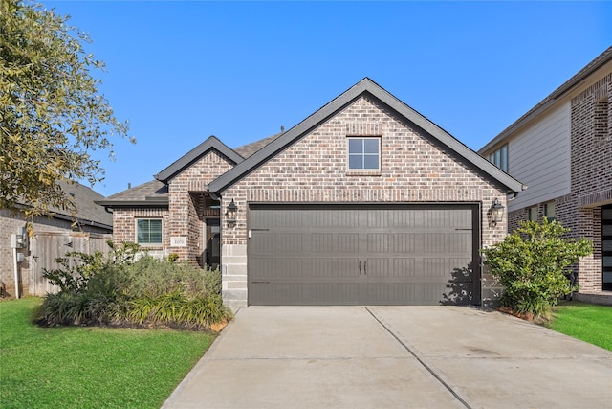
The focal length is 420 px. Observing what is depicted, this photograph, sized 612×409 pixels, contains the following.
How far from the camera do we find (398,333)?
7.57m

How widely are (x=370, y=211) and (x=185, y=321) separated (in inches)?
210

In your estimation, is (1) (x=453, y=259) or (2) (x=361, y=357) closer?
(2) (x=361, y=357)

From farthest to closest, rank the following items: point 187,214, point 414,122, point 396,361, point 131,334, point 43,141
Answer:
point 187,214, point 414,122, point 131,334, point 396,361, point 43,141

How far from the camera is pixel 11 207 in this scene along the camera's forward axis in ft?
18.5

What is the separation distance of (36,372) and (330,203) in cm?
704

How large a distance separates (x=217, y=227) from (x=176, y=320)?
695 cm

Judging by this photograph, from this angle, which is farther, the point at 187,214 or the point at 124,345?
the point at 187,214

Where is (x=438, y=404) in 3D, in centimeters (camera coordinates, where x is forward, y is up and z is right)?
(442, -213, 141)

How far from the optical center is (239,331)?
7.73 m

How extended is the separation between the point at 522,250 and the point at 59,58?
9.21 m

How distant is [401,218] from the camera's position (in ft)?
35.2

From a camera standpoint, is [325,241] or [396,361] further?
[325,241]

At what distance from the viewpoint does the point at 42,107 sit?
431 centimetres

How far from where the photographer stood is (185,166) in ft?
43.9

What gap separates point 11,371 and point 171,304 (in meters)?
2.91

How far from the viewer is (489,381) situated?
5.12 meters

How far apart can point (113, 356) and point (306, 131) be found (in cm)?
671

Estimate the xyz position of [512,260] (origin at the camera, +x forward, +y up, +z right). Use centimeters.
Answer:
(930, -124, 461)

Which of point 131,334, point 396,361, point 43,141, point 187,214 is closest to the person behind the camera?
point 43,141

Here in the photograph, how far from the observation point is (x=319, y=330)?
7.81 meters

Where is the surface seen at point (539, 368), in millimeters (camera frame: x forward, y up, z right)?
(5684, -2238, 3200)

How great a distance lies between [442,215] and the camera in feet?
35.2
